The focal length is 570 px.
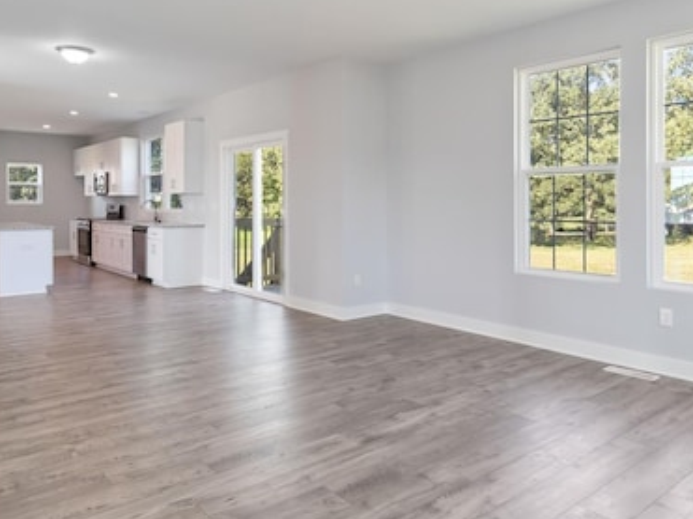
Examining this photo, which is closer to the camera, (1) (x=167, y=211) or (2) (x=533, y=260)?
(2) (x=533, y=260)

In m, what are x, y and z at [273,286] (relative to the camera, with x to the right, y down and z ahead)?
(-0.93, 0.32, 7.17)

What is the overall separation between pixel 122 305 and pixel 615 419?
207 inches

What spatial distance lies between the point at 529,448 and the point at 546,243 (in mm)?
2368

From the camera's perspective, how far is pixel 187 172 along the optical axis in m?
8.05

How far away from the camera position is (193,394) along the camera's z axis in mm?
3557

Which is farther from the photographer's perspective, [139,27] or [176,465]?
[139,27]

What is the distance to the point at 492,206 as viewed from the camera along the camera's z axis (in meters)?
5.11

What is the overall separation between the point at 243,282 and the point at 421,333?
3.12m

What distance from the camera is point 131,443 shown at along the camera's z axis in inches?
112

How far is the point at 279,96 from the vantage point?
259 inches

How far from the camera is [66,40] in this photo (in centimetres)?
490

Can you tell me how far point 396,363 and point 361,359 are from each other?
0.27 metres

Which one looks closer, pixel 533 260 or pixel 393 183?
pixel 533 260

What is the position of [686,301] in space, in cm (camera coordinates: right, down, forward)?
(228, 27, 405)

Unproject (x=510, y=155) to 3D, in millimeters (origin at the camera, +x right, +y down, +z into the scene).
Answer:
(1399, -903, 4934)

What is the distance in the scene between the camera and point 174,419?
3.17m

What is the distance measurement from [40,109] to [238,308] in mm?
5043

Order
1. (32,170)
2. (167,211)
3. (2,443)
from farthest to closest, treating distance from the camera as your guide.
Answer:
(32,170) > (167,211) > (2,443)

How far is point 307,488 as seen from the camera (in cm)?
246

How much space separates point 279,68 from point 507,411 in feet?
14.2

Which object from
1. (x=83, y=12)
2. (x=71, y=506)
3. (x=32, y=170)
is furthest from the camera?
(x=32, y=170)

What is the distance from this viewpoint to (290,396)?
140 inches
